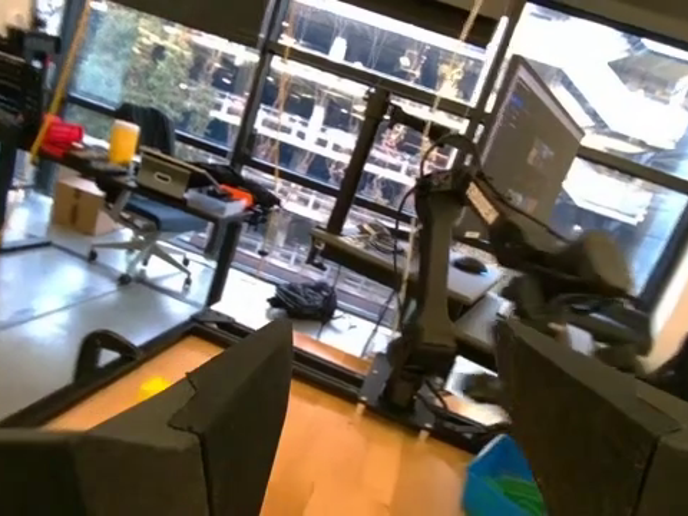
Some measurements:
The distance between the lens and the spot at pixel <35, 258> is two hundred eighty-four centimetres.
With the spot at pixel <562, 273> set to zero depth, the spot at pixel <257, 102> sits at three hundred three centimetres.
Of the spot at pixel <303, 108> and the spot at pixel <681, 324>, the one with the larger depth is the spot at pixel <303, 108>.
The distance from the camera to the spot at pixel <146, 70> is three hundred sixty-seven centimetres.
